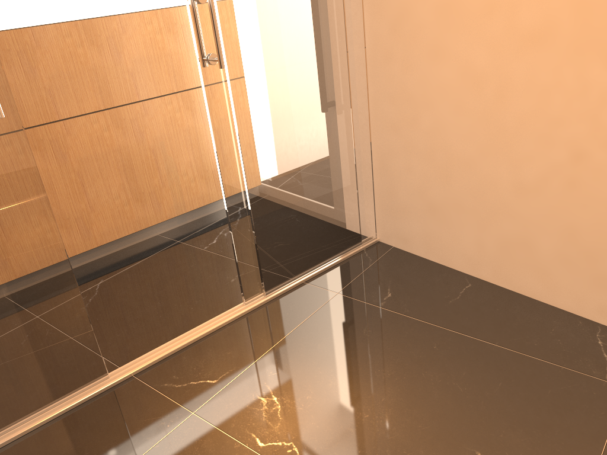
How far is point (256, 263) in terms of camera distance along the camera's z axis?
2.72 metres

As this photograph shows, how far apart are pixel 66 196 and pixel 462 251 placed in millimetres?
2341

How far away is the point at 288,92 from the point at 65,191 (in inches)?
62.1

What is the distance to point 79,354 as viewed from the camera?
221 centimetres

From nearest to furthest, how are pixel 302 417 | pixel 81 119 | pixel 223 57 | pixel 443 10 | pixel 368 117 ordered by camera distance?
pixel 302 417 → pixel 223 57 → pixel 443 10 → pixel 368 117 → pixel 81 119

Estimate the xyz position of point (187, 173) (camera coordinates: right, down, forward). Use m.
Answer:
(-0.81, -0.38, 3.69)

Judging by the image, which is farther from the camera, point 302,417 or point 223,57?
point 223,57

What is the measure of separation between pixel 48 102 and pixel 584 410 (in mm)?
3029

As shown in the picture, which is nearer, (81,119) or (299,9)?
(299,9)

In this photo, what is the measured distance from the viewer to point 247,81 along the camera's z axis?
2363 millimetres

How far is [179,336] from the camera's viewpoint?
8.39 feet

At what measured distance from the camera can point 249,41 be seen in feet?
7.60

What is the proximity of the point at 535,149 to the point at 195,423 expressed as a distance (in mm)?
1815

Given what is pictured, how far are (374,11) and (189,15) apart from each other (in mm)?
998

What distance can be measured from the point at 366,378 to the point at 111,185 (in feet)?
6.88

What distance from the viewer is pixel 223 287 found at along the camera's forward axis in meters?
2.97

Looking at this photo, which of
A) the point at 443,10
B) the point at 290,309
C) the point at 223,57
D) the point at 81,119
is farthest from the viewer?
the point at 81,119

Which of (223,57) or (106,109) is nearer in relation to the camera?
(223,57)

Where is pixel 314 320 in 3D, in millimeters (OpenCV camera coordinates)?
(54, 457, 2590)

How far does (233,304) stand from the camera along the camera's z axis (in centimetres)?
280

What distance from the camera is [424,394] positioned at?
2.06 m

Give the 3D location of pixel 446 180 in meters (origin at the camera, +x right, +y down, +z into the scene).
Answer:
(0.73, -0.24, 2.70)

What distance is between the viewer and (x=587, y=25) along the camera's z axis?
1.94 meters
